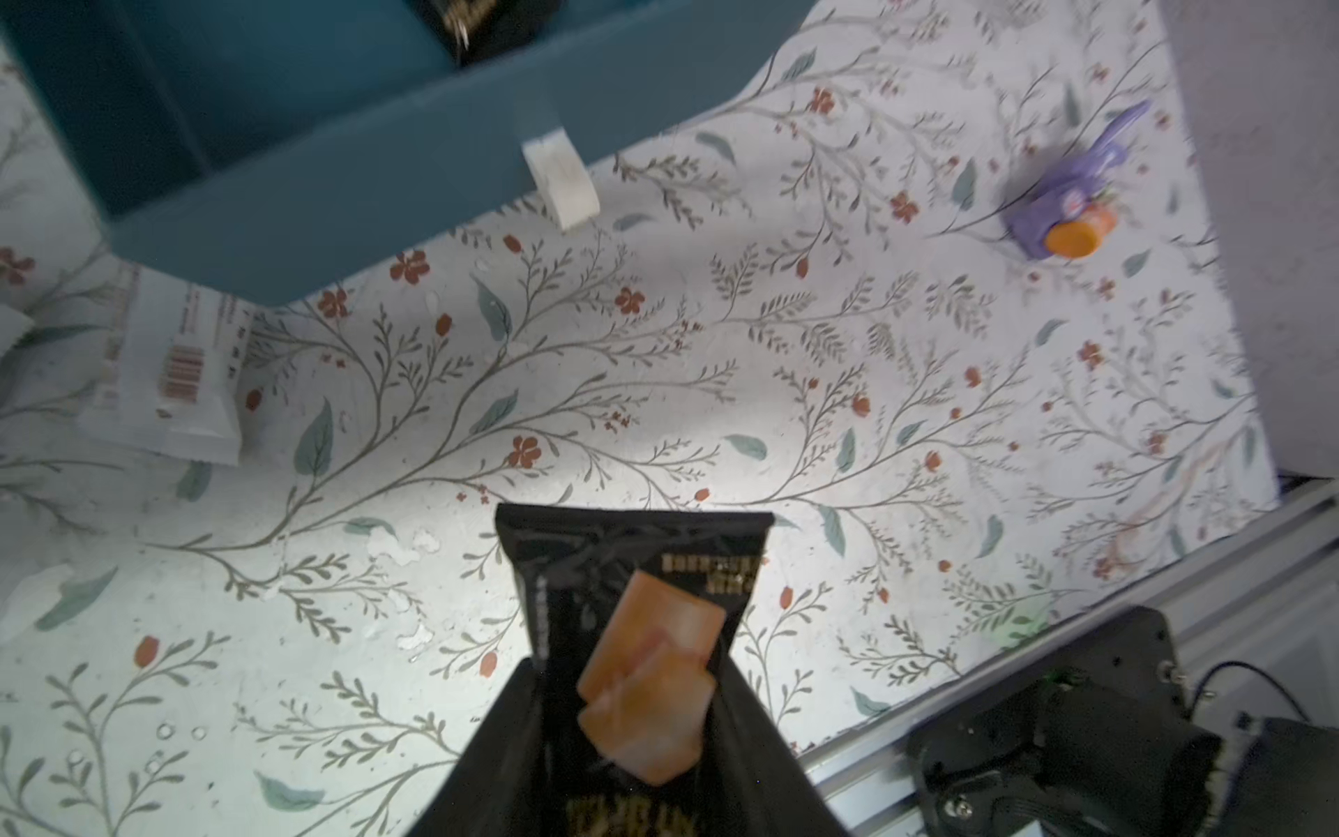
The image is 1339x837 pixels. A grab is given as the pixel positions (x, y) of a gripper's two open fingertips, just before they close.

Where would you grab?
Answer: [[1019, 193], [1065, 269]]

